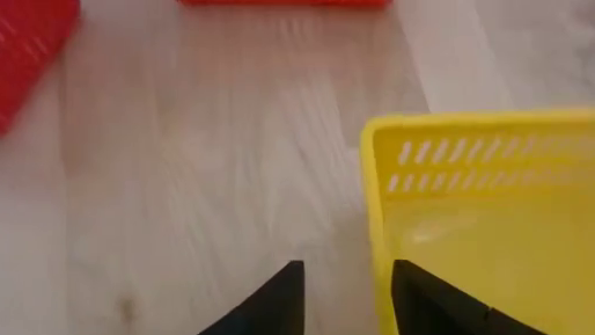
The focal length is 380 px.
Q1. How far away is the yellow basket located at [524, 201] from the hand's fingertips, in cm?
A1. Close to 11 centimetres.

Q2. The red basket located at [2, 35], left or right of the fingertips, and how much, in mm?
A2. 147 millimetres left, more or less.

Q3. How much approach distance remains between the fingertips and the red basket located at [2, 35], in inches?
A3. Approximately 3 inches.

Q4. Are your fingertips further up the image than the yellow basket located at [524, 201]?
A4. No.

